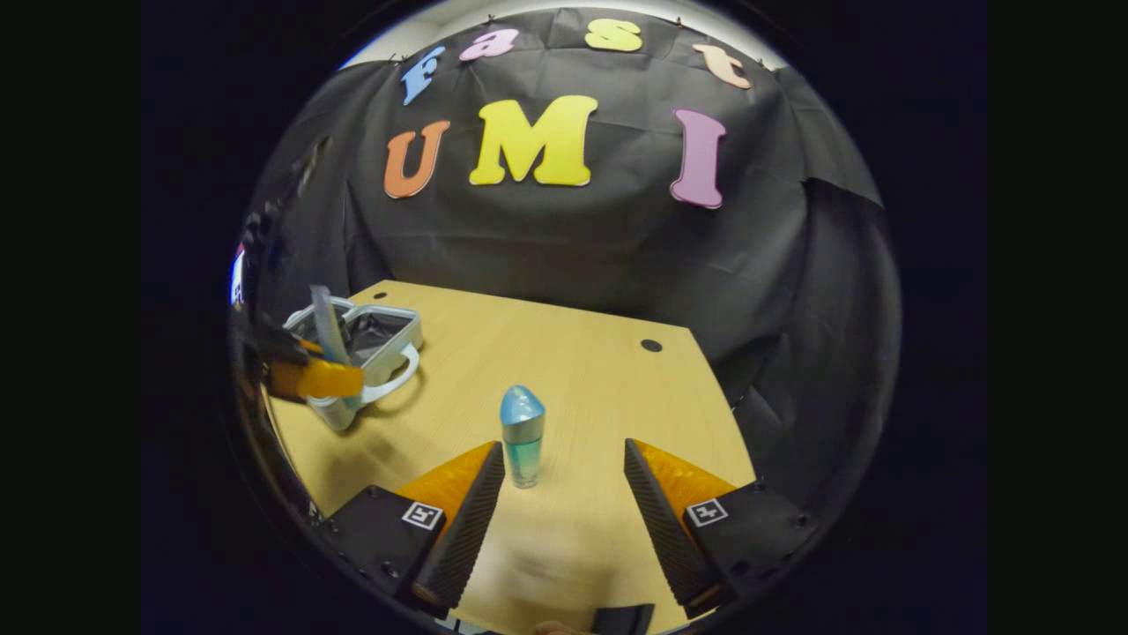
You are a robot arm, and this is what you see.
Q1. Give me the range from the camera to the blue cap at (522, 409). Measure in centimetres. Round it. Don't use digits.
A1. Twenty-two centimetres.

Q2. How far should the jaws open to grab the blue cap at (522, 409) in centimetres? Round it. Don't use digits.
A2. Four centimetres.

